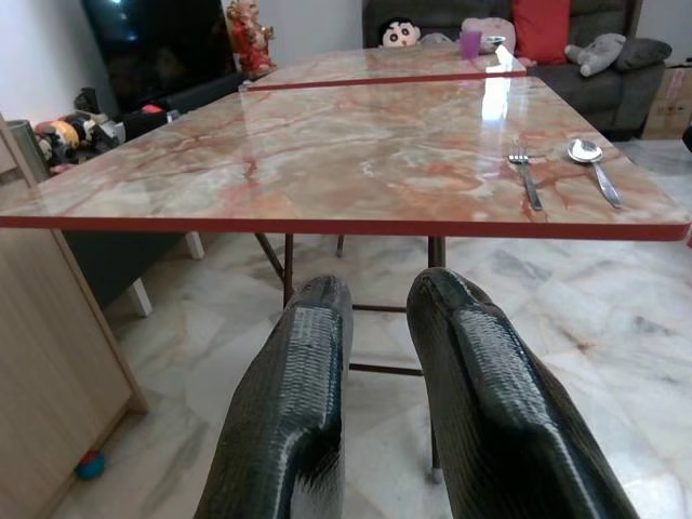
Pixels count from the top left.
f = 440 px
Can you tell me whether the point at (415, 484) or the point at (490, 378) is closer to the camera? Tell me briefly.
I'd say the point at (490, 378).
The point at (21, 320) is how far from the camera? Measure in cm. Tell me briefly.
Roughly 84.5 centimeters from the viewpoint.
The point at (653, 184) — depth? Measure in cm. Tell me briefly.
Depth: 48.9 centimeters.
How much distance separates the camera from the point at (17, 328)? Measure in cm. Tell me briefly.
It's about 83.8 centimeters away.
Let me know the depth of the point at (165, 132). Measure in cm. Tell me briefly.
Depth: 94.3 centimeters.
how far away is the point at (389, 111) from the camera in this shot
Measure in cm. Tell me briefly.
Close to 89.7 centimeters.
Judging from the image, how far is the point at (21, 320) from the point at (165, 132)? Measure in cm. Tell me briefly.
Estimated: 47.1 centimeters.
